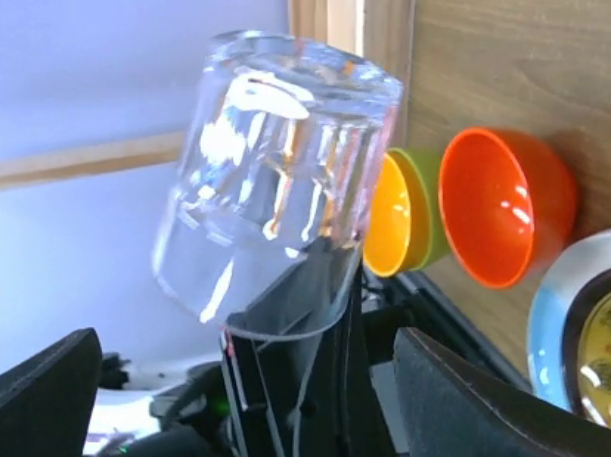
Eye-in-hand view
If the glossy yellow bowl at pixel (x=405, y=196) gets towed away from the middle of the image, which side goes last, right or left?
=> left
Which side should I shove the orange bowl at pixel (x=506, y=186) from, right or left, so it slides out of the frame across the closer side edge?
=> left
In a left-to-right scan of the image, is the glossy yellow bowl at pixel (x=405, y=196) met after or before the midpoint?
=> after
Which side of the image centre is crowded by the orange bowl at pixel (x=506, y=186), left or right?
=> right
